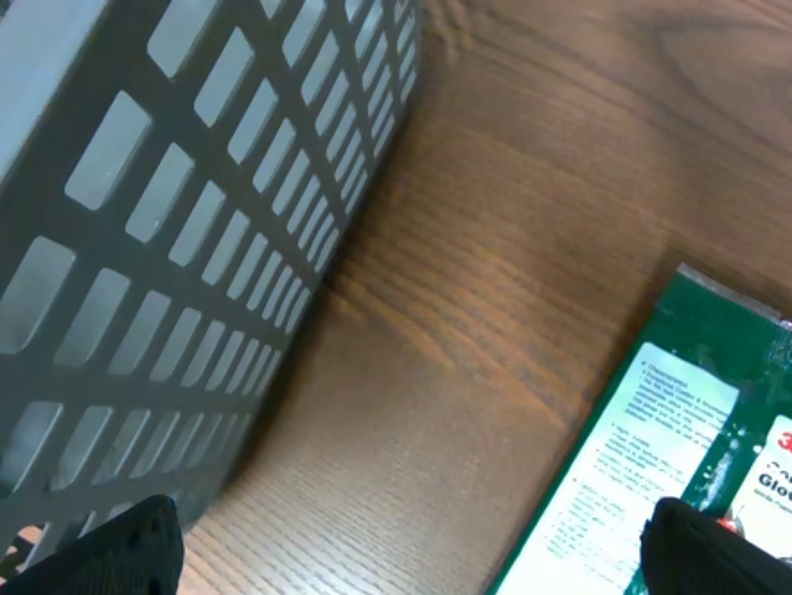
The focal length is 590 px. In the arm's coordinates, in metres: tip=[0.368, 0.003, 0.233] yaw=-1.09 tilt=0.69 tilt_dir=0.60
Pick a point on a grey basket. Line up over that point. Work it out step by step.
Grey basket: at (169, 128)
Spot straight below the gripper: (445, 482)
Error right in the image: about -0.067 m
Error up in the image: about 0.097 m
Image right, in the arm's axes = (cos(yaw), sin(yaw)) = (cos(-1.09), sin(-1.09)) = (0.462, -0.887)
Image up, in the arm's axes = (-sin(yaw), cos(yaw)) = (0.887, 0.462)
Move = error right * image right + error up * image up = -0.067 * (0.462, -0.887) + 0.097 * (0.887, 0.462) = (0.055, 0.104) m
New position = tip + move = (0.368, 0.003) + (0.055, 0.104) = (0.423, 0.107) m
Length of the move = sqrt(0.055^2 + 0.104^2) = 0.118 m
Lined up already (within 0.02 m)? 0.118 >= 0.02, so no
